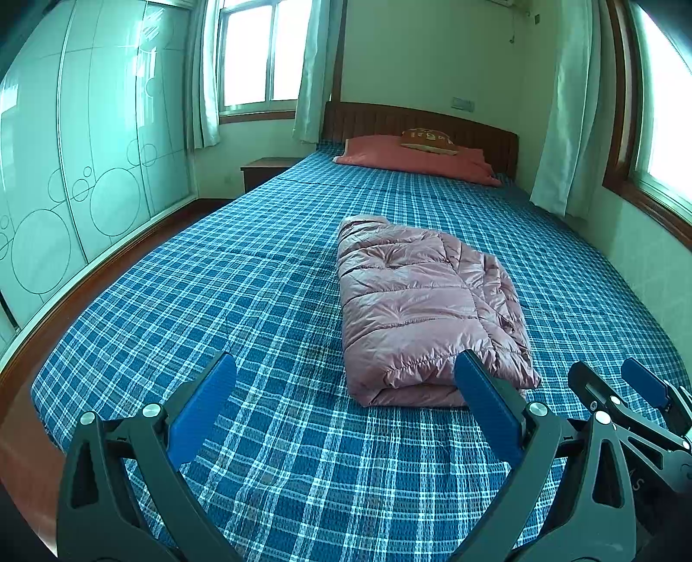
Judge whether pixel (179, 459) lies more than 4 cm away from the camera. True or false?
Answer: true
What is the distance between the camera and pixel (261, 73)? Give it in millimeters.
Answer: 1554 mm
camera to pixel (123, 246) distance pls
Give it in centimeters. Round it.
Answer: 149 cm
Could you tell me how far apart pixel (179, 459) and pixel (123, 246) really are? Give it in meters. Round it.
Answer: 2.17 m
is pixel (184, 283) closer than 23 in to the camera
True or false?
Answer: true
